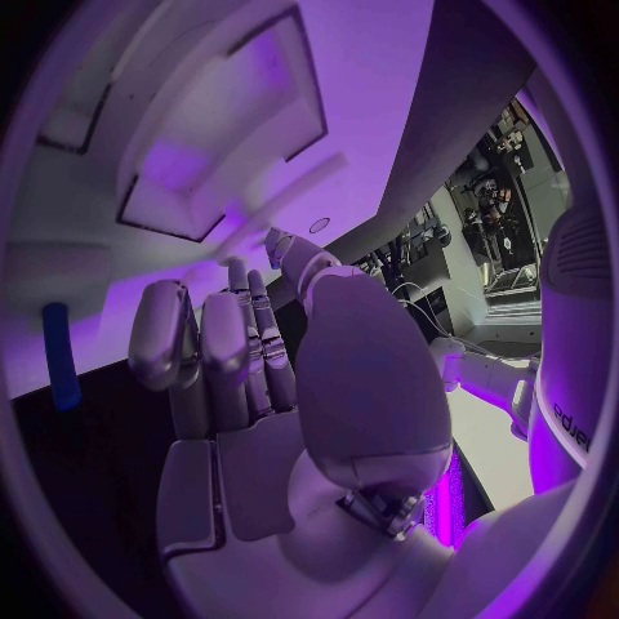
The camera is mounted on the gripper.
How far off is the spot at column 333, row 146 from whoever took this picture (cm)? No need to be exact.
8 cm
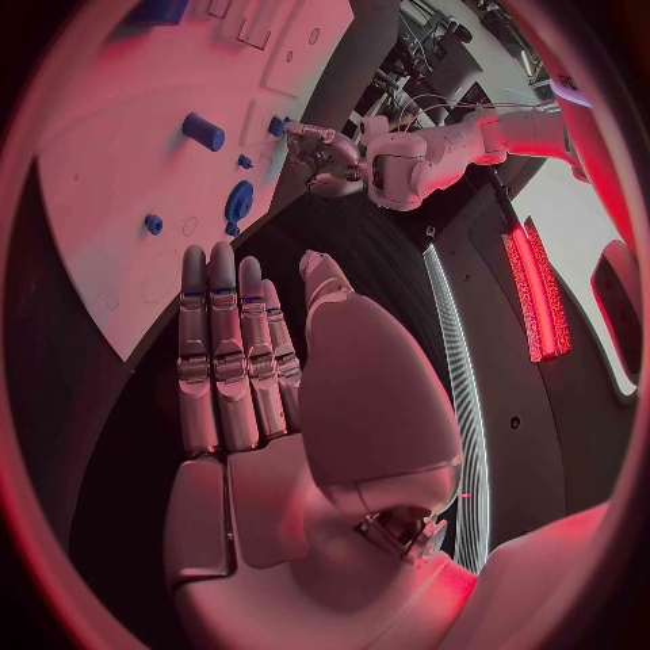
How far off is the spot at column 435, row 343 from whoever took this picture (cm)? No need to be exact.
186 cm
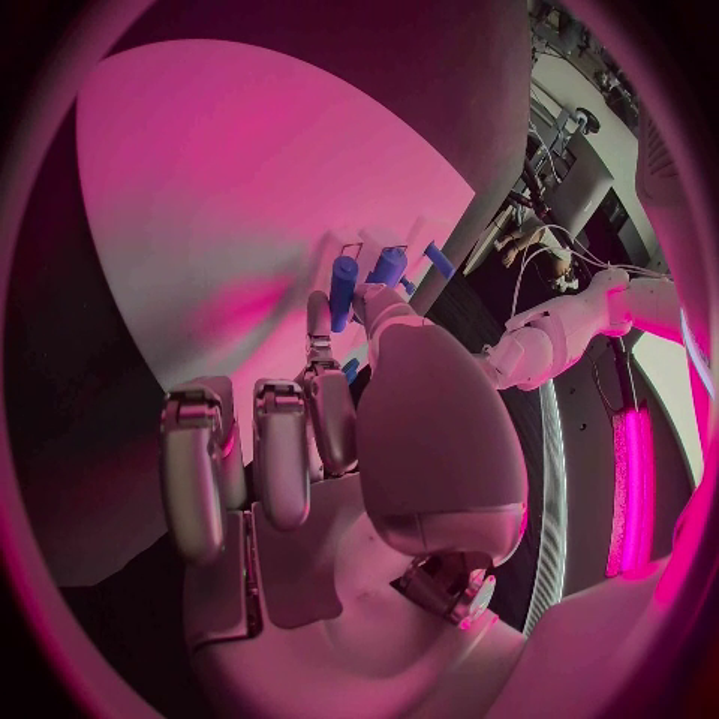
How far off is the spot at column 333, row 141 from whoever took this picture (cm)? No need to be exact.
7 cm
